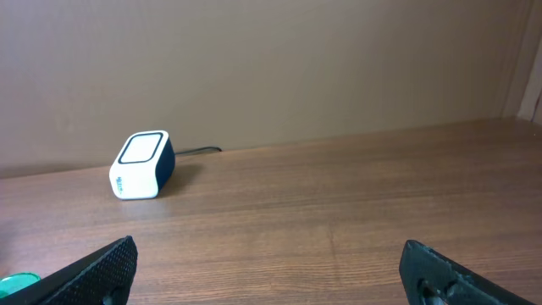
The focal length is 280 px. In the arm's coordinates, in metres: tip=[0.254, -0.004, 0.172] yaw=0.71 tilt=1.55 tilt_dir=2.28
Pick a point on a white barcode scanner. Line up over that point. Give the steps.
White barcode scanner: pixel (144, 164)
Spot straight below the gripper: below the image
Offset right in the image ≈ -0.237 m
Offset up in the image ≈ 0.353 m
Image right, in the arm's axes = (cos(yaw), sin(yaw)) = (cos(0.71), sin(0.71)) = (0.758, 0.652)
Image up, in the arm's axes = (-sin(yaw), cos(yaw)) = (-0.652, 0.758)
Move = offset right × image right + offset up × image up = -0.237 × (0.758, 0.652) + 0.353 × (-0.652, 0.758) = (-0.410, 0.113) m
Goal = tip + move = (0.254, -0.004) + (-0.410, 0.113) = (-0.156, 0.109) m
Distance to move = √((-0.410)² + 0.113²) = 0.425 m
Lined up before moving (within 0.02 m)? 0.425 ≥ 0.02, so no
